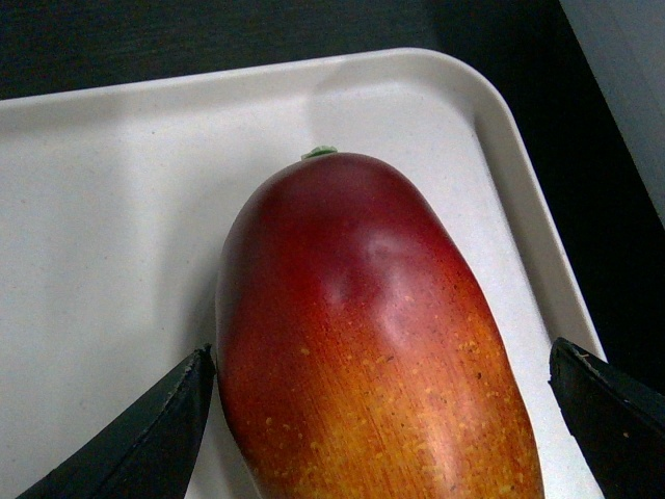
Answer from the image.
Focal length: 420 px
* **pixel (97, 446) z distance from camera:** 0.068 metres.
* **d_depth(pixel (428, 27), pixel (390, 367)):** 0.092 metres.
* **pixel (176, 82) vs pixel (356, 156) closest:** Pixel (356, 156).
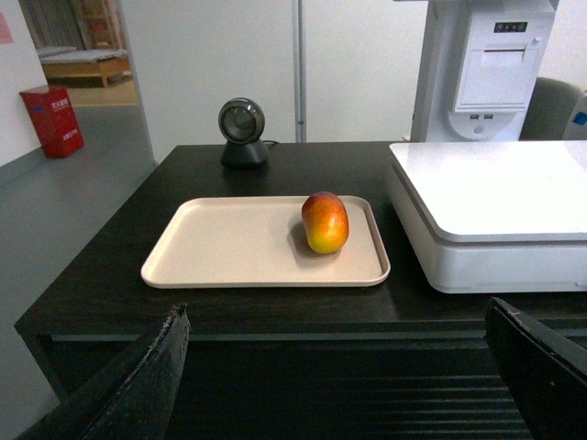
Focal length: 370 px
* **pixel (224, 177) z distance from camera:** 0.718 metres.
* **d_depth(pixel (227, 244), pixel (423, 381)):** 0.095 metres.
* **pixel (137, 379) vs pixel (510, 258) closest:** Pixel (137, 379).
